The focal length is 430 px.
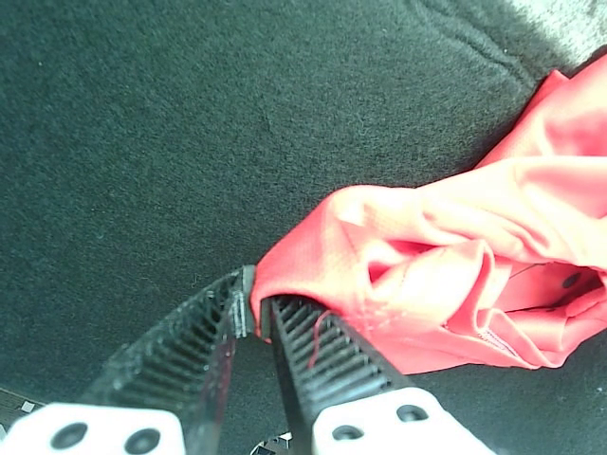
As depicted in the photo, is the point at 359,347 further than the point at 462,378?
No

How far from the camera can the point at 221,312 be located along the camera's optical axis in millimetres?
111

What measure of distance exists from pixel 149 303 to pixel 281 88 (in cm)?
13.4

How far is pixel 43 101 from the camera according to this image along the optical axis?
201 millimetres

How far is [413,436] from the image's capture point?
7.2 cm

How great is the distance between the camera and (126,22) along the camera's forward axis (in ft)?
0.618

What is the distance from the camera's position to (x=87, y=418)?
7.2 centimetres

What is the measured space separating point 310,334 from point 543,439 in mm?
253

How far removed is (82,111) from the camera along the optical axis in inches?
7.94

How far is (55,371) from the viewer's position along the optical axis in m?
0.250

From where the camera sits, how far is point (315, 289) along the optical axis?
0.116 metres

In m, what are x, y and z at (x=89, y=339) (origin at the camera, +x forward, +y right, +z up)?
(0.244, -0.114, -0.066)

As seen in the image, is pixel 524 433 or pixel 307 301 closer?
pixel 307 301

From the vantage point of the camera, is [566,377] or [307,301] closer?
[307,301]

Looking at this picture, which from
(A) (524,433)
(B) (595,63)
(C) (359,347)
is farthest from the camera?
(A) (524,433)

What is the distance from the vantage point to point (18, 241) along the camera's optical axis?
0.224m

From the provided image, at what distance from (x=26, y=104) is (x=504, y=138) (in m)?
0.224

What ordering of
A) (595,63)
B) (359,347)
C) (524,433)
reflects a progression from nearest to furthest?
(359,347) → (595,63) → (524,433)

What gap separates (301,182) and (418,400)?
145mm

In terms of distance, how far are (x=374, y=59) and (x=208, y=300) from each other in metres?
0.136

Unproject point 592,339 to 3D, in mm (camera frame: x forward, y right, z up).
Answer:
(247, 171, -68)

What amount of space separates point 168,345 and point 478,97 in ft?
0.571

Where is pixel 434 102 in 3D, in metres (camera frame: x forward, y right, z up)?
(0.199, 0.065, 0.055)
